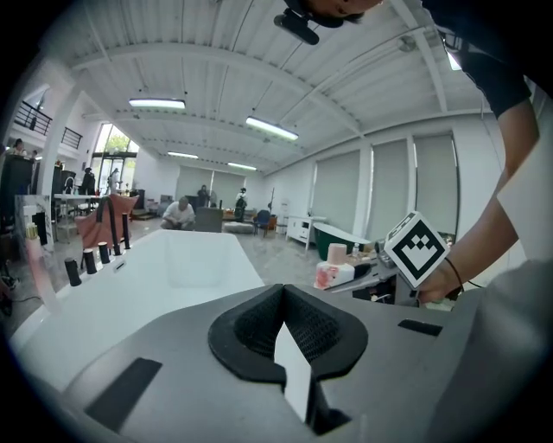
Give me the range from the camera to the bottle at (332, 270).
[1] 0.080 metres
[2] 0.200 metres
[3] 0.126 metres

2

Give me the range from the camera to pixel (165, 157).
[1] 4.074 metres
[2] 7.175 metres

1

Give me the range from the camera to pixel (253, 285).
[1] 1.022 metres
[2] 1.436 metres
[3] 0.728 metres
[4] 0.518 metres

4

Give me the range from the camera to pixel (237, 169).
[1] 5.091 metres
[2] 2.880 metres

1

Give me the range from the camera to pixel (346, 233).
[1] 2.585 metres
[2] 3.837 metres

1

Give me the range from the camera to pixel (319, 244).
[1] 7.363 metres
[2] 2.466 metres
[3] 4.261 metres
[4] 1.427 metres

2

